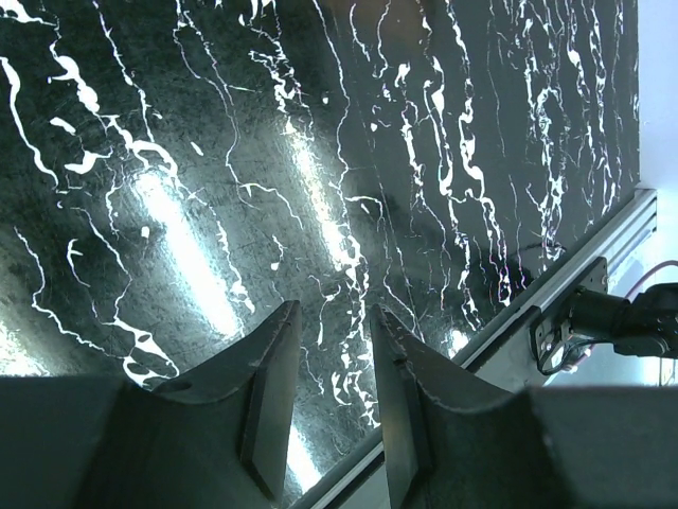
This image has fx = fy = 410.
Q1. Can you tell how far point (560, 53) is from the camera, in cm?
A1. around 46.8 centimetres

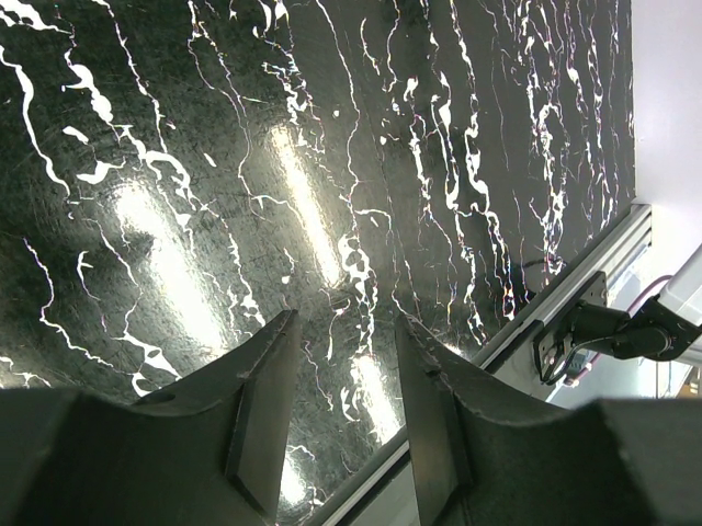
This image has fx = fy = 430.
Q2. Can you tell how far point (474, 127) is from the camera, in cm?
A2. around 41.0 centimetres

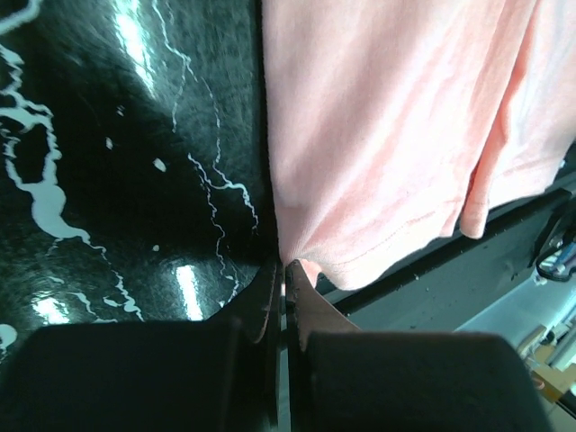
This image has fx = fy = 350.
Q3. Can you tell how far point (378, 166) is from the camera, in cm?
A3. around 14.2 centimetres

